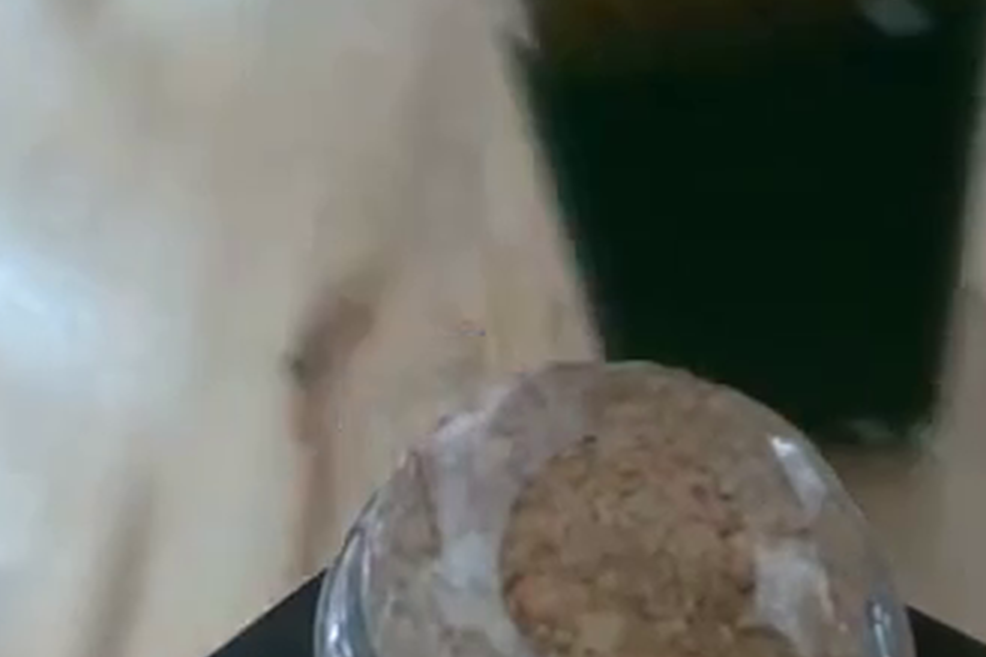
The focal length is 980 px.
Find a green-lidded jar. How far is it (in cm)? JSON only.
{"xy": [756, 37], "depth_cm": 8.0}
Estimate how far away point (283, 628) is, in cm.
8.3
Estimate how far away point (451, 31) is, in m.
0.233
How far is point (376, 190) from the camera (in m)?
0.205
